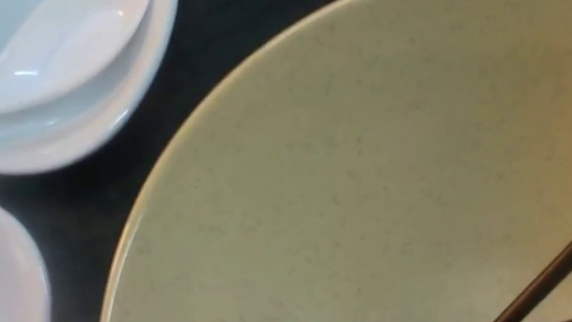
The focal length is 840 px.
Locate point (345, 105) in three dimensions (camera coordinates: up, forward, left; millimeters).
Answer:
(16, 251, -17)

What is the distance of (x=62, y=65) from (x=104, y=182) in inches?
1.86

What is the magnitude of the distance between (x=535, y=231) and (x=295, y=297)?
0.252 feet

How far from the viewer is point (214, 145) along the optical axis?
0.237m

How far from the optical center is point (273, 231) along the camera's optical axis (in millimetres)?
258

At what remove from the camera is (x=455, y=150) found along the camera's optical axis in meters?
0.266

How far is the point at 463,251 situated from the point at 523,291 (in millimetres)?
23

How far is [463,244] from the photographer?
0.901ft

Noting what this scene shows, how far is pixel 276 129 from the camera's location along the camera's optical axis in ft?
0.808

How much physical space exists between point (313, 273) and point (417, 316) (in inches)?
1.46

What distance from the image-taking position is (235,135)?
24.0 centimetres

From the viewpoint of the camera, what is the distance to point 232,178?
0.245 m

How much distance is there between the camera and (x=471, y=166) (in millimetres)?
269

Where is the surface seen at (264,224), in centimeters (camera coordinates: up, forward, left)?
(-1.9, 25.6, 0.6)

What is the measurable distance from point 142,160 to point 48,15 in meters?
0.068

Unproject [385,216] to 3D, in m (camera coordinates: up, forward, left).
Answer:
(-0.017, 0.271, -0.031)

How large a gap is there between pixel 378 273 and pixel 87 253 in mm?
106

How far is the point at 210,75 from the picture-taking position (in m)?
0.314
